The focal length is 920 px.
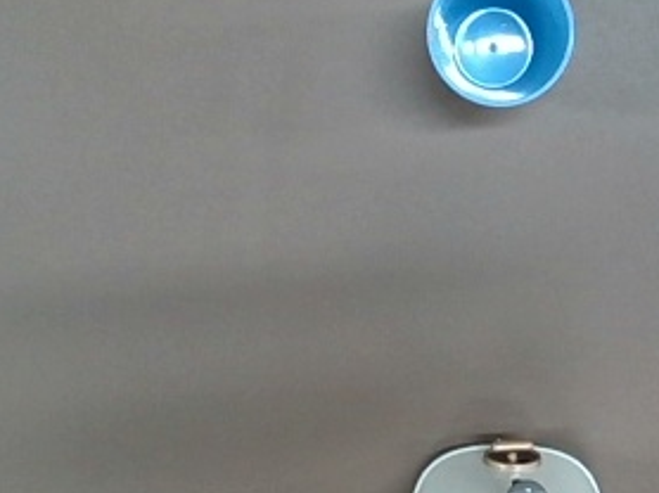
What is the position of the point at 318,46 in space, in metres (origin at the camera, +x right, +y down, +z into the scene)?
(-0.006, -0.136, 0.634)

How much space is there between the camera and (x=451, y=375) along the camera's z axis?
2.131ft

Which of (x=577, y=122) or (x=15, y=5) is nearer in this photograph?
(x=577, y=122)

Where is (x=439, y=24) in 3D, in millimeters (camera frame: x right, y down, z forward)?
(64, -128, 531)

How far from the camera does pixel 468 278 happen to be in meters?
0.639

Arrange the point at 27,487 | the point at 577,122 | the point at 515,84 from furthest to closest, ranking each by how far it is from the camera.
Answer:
the point at 27,487 → the point at 577,122 → the point at 515,84

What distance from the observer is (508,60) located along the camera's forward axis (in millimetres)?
602

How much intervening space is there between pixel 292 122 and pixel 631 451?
1.104 ft

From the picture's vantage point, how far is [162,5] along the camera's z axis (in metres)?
0.645

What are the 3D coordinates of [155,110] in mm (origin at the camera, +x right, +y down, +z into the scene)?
(-117, -93, 655)

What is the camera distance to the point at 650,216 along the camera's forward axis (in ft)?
2.019

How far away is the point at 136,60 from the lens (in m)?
0.653

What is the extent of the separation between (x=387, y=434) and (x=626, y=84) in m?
0.300

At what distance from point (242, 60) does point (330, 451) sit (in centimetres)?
28.3

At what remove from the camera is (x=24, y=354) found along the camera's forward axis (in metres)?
0.692

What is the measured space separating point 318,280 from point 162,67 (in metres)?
0.180

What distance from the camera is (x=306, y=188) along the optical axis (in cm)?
64.7

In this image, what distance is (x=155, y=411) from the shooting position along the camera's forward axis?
0.684 meters

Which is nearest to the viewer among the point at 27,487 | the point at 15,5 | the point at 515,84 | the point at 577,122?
the point at 515,84

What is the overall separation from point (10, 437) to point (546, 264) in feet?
1.344

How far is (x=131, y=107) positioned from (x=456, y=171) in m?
0.228

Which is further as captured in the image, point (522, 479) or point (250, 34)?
point (250, 34)

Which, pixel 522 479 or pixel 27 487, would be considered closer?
pixel 522 479
